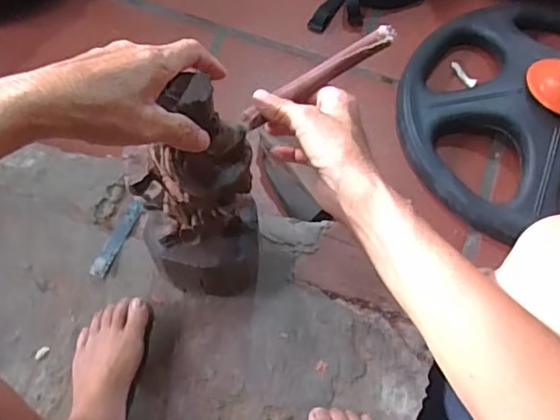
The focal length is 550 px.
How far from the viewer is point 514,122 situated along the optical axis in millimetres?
803

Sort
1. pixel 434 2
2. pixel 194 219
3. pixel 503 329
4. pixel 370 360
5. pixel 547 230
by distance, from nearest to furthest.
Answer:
pixel 503 329, pixel 547 230, pixel 194 219, pixel 370 360, pixel 434 2

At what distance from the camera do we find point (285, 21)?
0.97 m

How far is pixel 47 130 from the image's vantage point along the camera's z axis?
299 millimetres

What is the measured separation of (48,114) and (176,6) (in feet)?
2.48

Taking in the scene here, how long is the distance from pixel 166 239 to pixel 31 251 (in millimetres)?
237

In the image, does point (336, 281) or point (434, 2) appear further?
point (434, 2)

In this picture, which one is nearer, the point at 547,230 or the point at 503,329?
the point at 503,329

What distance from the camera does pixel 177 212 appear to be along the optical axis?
52.5cm

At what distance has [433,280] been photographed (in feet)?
1.13

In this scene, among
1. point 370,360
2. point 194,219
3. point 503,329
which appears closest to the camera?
point 503,329

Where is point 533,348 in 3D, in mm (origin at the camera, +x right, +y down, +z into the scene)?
(144, 78, 309)

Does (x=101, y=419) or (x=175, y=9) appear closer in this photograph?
(x=101, y=419)

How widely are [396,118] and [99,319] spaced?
536 millimetres

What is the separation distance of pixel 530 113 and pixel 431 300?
1.851 feet

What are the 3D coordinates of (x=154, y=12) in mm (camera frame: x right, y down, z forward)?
(-222, -350, 971)

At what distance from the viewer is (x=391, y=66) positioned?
924 millimetres

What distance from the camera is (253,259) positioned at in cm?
69.8

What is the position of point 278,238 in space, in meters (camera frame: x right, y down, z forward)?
(-0.002, 0.037, 0.711)

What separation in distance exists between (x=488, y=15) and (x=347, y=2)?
23.3cm

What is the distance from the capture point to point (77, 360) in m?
0.65

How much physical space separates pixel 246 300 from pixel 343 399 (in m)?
0.16

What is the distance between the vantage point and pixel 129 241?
705 millimetres
